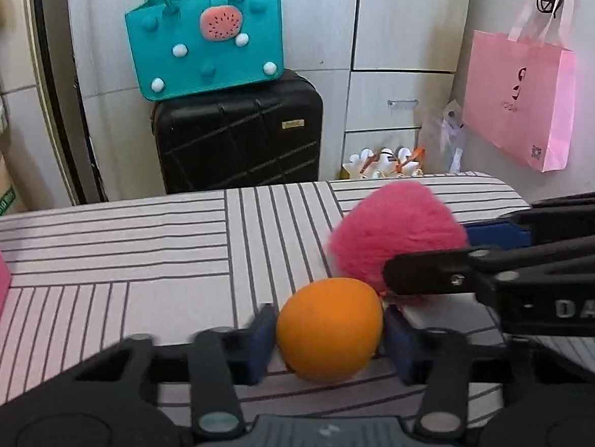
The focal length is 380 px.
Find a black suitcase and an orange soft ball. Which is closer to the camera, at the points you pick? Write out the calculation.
Black suitcase: at (255, 135), depth ≈ 74.1 cm
Orange soft ball: at (329, 327), depth ≈ 12.8 cm
Depths: 12.8 < 74.1
Answer: orange soft ball
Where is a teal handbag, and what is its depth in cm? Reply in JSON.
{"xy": [219, 36], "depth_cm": 62.0}
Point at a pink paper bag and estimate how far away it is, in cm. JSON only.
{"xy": [520, 89], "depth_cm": 71.7}
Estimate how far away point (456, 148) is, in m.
1.04
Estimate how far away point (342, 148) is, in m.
1.12
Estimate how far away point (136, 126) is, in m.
0.86
